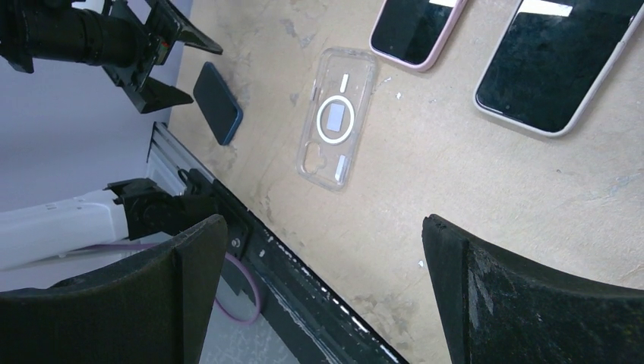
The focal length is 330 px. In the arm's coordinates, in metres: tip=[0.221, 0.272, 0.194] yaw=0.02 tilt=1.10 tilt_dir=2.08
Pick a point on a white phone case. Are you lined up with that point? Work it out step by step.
White phone case: pixel (506, 119)
Going straight down, the gripper lands at: (469, 206)
Error right in the picture ≈ 0.033 m
Error up in the picture ≈ 0.068 m
Picture right, in the arm's axes = (cos(yaw), sin(yaw)) = (cos(0.02), sin(0.02)) = (1.000, 0.020)
Picture up, in the arm's axes = (-sin(yaw), cos(yaw)) = (-0.020, 1.000)
Move = error right · picture right + error up · picture up = 0.033 · (1.000, 0.020) + 0.068 · (-0.020, 1.000) = (0.032, 0.069) m
Target = tip + move = (0.221, 0.272) + (0.032, 0.069) = (0.253, 0.341) m
Distance to move = √(0.032² + 0.069²) = 0.076 m
Lined up (within 0.02 m)? 0.076 ≥ 0.02, so no
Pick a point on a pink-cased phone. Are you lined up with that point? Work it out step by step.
Pink-cased phone: pixel (421, 67)
Going straight down, the gripper lands at: (469, 206)
Error right in the picture ≈ -0.035 m
Error up in the picture ≈ 0.125 m
Picture right, in the arm's axes = (cos(yaw), sin(yaw)) = (cos(0.02), sin(0.02)) = (1.000, 0.020)
Picture up, in the arm's axes = (-sin(yaw), cos(yaw)) = (-0.020, 1.000)
Move = error right · picture right + error up · picture up = -0.035 · (1.000, 0.020) + 0.125 · (-0.020, 1.000) = (-0.038, 0.124) m
Target = tip + move = (0.221, 0.272) + (-0.038, 0.124) = (0.183, 0.396) m
Distance to move = √((-0.038)² + 0.124²) = 0.130 m
Lined up (within 0.02 m)? 0.130 ≥ 0.02, so no
